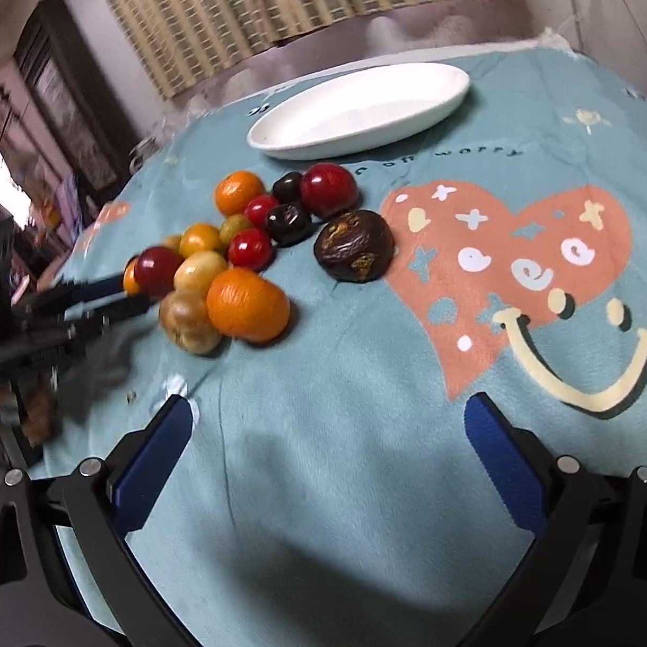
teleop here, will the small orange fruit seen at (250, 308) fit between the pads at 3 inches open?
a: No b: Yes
b: Yes
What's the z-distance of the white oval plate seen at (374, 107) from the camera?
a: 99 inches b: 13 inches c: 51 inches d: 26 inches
b: 13 inches
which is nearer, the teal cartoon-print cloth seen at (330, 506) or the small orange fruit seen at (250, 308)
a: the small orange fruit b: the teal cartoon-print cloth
b: the teal cartoon-print cloth
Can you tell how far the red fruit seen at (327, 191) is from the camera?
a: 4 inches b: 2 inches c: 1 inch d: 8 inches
d: 8 inches
